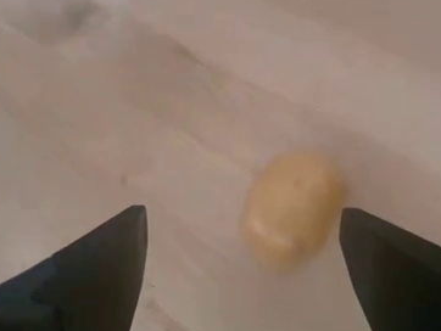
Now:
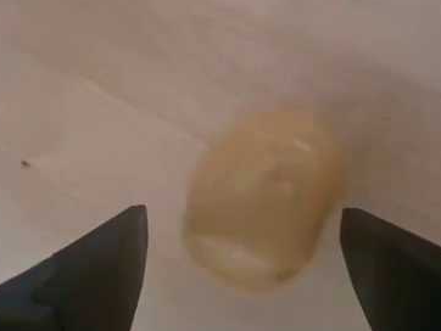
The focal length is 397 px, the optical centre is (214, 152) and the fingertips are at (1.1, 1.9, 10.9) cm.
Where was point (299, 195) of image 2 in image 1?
[311, 206]
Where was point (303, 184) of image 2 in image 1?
[314, 199]
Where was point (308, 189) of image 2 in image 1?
[317, 203]
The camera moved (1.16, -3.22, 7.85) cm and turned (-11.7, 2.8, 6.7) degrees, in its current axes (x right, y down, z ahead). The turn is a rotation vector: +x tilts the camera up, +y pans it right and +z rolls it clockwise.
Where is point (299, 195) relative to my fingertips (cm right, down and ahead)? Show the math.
Same point in image 1: (311, 206)
Lens distortion: small
Without the rotation = (311, 206) rotated by (11.7, -2.8, -6.7) degrees = (291, 114)
Disparity in y = 114 - 195 = -81 px
Pixels from centre = 114 - 152 = -38 px
Depth = (focal length * move down - pixels from centre * move ahead) / disparity = (397 * (-3.22) - (-38) * 7.85) / (-81) = (-1278.34 - (-298.3)) / (-81) = -980.04 / (-81) = 12.1 cm
Right of the camera = (x - centre x) * depth / focal length = (299 - 214) * 12.1 / 397 = 2.6 cm
Down from the camera = (y - centre y) * depth / focal length = (195 - 152) * 12.1 / 397 = 1.3 cm
Offset = (right, down, depth) - fingertips = (2.6, 1.3, 12.1) - (1.1, 1.9, 10.9) = (1.5, -0.6, 1.2) cm
Between the fingers? maybe
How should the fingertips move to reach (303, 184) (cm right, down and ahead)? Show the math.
Same point in image 1: (314, 199)
Lens distortion: small
Without the rotation = (314, 199) rotated by (11.7, -2.8, -6.7) degrees = (294, 107)
Disparity in y = 107 - 184 = -77 px
Pixels from centre = 107 - 152 = -45 px
Depth = (focal length * move down - pixels from centre * move ahead) / disparity = (397 * (-3.22) - (-45) * 7.85) / (-77) = (-1278.34 - (-353.25)) / (-77) = -925.09 / (-77) = 12.0 cm
Right of the camera = (x - centre x) * depth / focal length = (303 - 214) * 12.0 / 397 = 2.7 cm
Down from the camera = (y - centre y) * depth / focal length = (184 - 152) * 12.0 / 397 = 1.0 cm
Offset = (right, down, depth) - fingertips = (2.7, 1.0, 12.0) - (1.1, 1.9, 10.9) = (1.6, -0.9, 1.1) cm
Between the fingers? maybe
